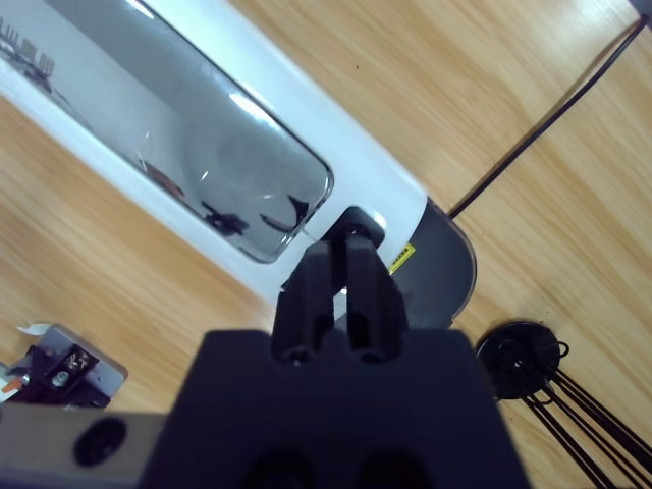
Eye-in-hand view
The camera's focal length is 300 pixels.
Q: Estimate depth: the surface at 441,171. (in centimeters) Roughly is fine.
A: 33 cm.
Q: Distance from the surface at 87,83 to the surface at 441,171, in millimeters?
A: 307 mm.
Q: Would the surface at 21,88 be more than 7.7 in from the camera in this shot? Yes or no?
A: No.
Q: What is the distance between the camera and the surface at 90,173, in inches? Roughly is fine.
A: 13 in.
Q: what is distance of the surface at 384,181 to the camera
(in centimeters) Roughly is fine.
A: 13 cm.
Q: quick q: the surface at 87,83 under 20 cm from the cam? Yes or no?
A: Yes.
